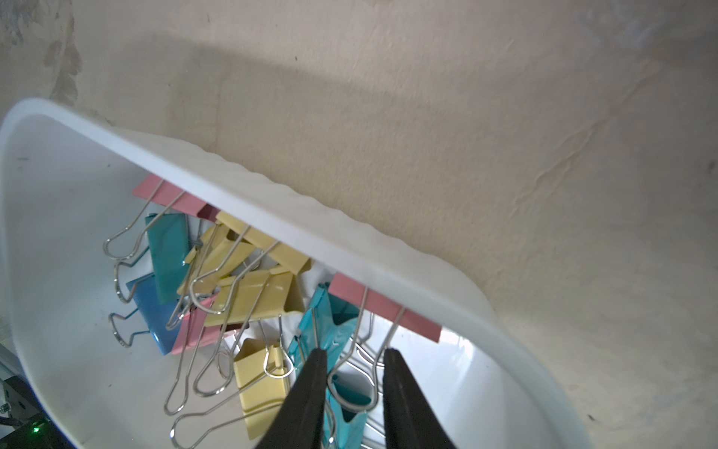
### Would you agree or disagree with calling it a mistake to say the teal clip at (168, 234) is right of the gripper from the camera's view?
Agree

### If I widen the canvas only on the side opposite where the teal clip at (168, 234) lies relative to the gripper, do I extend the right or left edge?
Right

